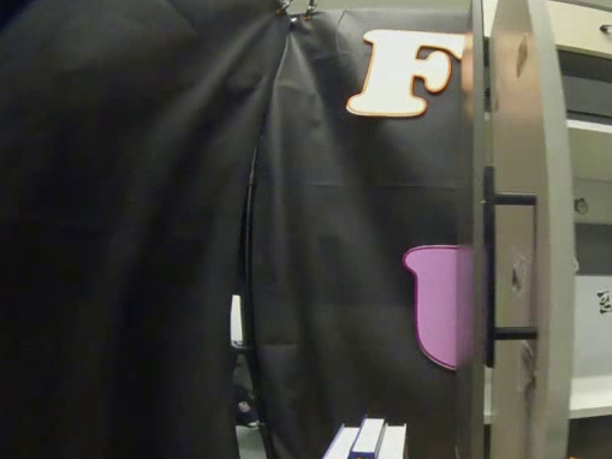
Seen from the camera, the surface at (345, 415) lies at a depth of 29.4 in.
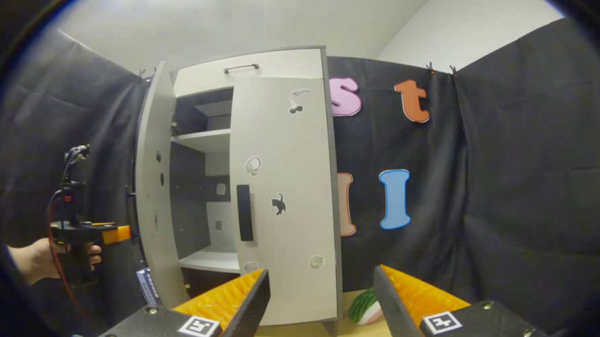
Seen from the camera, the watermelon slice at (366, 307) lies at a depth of 23.6 in.
